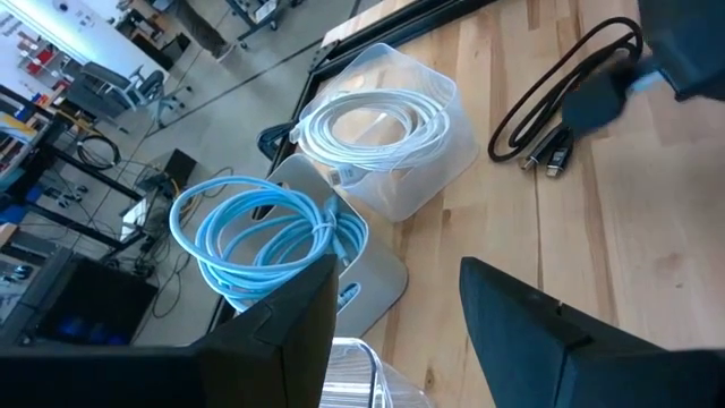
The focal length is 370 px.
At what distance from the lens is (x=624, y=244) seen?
0.816ft

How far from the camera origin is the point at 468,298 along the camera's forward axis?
0.098 meters

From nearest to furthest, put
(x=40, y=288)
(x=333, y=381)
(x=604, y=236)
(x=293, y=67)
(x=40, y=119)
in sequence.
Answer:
1. (x=604, y=236)
2. (x=333, y=381)
3. (x=40, y=288)
4. (x=40, y=119)
5. (x=293, y=67)

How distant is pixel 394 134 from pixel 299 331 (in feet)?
1.344

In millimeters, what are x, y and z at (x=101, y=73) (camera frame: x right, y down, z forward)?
(-3446, -1759, 4734)

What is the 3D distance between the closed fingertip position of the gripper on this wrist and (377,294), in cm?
20.9

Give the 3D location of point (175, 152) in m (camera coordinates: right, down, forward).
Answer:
(-1.822, -0.531, 3.490)

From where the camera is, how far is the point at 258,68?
3.928 meters

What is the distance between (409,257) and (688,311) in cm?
20.1

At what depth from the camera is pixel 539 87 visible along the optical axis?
362 millimetres

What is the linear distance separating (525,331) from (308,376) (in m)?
0.044

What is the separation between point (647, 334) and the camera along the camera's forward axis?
0.217m

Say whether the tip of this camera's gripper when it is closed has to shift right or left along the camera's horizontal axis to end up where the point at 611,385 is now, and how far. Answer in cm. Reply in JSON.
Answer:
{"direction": "right", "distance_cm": 2.3}

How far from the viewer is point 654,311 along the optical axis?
0.725 feet

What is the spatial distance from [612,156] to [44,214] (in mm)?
3523

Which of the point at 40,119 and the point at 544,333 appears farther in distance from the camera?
the point at 40,119

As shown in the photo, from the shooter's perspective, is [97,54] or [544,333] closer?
[544,333]

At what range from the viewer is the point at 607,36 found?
0.347 meters

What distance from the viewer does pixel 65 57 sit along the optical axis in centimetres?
464.3

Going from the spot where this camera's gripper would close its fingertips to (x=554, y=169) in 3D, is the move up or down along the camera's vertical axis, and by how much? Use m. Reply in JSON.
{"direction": "up", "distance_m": 0.051}

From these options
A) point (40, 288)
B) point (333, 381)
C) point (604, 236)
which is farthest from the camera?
point (40, 288)

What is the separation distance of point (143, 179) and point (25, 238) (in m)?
1.141

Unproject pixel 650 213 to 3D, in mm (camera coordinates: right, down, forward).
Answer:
(196, 4, 249)

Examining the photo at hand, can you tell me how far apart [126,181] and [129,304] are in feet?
5.512

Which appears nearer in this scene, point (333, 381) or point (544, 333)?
point (544, 333)

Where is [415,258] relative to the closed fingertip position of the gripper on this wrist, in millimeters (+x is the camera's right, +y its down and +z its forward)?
(36, 29, 234)

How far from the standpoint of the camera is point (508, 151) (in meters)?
0.346
